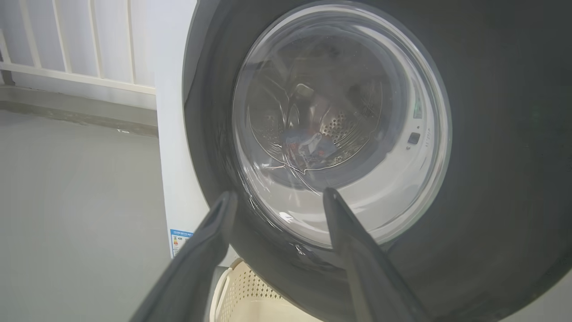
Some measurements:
Checking: how far is the spot at column 405, row 20 from my camera right now?
(A) 0.57 m
(B) 0.31 m
-> (B) 0.31 m
From the camera's point of view, is the spot at column 130, row 59 more than 2 m away?
(A) No
(B) Yes
-> (A) No
Let me know how far beyond the spot at column 411, row 18 the spot at column 110, row 58 sits along the viewing direction.
(A) 0.69 m
(B) 1.26 m
(C) 2.31 m
(D) 0.37 m
-> (A) 0.69 m
I wonder if the spot at column 77, row 77 is further away from the camera than the spot at column 184, row 198.
(A) Yes
(B) No
-> (A) Yes
What's the z-distance of the spot at column 165, row 95 from the camera?
(A) 0.58 m
(B) 0.39 m
-> (B) 0.39 m
how far the spot at column 130, row 59 from the spot at column 184, row 198
(A) 0.90 m
(B) 0.48 m
-> (A) 0.90 m
Any idea how far the spot at column 165, row 95 is from the spot at column 411, row 18?
(A) 0.67 m
(B) 0.42 m
-> (B) 0.42 m
